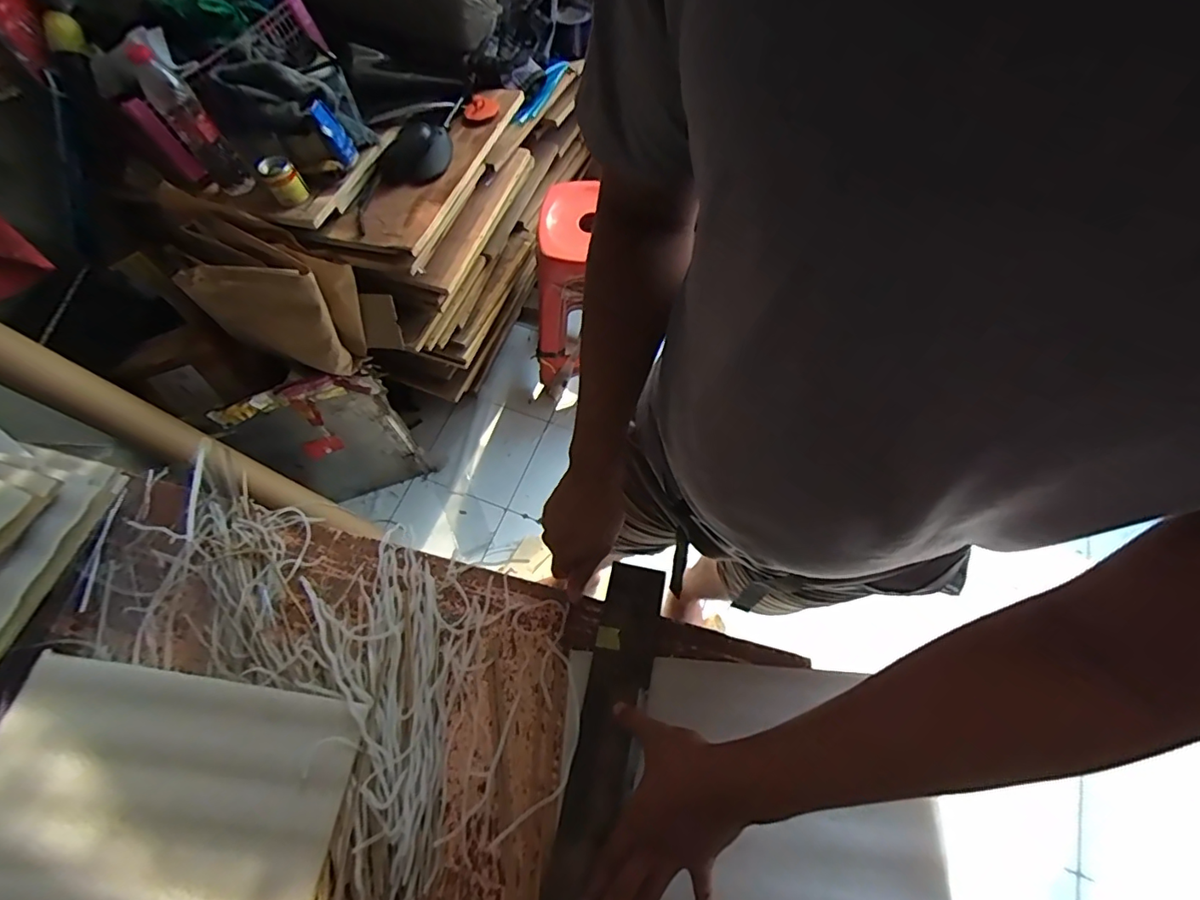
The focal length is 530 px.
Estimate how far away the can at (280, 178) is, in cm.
95.2
